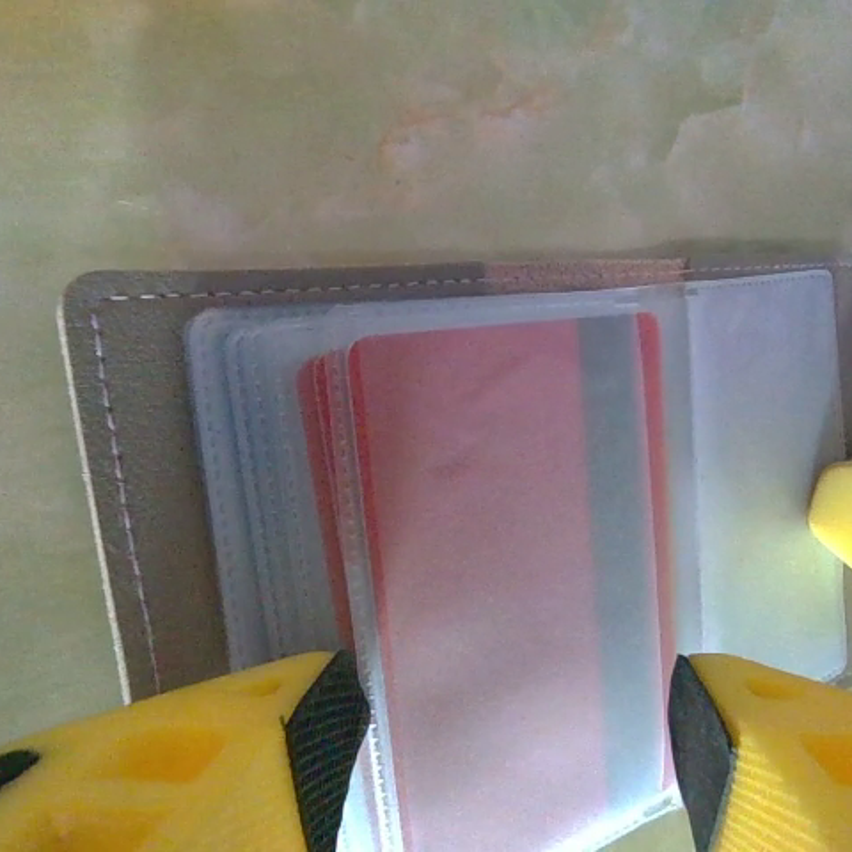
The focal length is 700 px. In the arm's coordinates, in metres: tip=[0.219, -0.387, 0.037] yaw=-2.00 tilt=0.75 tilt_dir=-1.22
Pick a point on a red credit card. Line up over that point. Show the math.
Red credit card: at (471, 533)
Spot straight below the gripper: (473, 622)
Error right in the picture ≈ -0.001 m
Error up in the picture ≈ 0.014 m
Picture right, in the arm's axes = (cos(yaw), sin(yaw)) = (cos(-2.00), sin(-2.00)) = (-0.416, -0.909)
Picture up, in the arm's axes = (-sin(yaw), cos(yaw)) = (0.909, -0.416)
Move = error right · picture right + error up · picture up = -0.001 · (-0.416, -0.909) + 0.014 · (0.909, -0.416) = (0.013, -0.005) m
Target = tip + move = (0.219, -0.387) + (0.013, -0.005) = (0.232, -0.392) m
Length of the move = √(0.013² + (-0.005)²) = 0.014 m
Lined up before moving (within 0.02 m)? 0.014 < 0.02, so yes
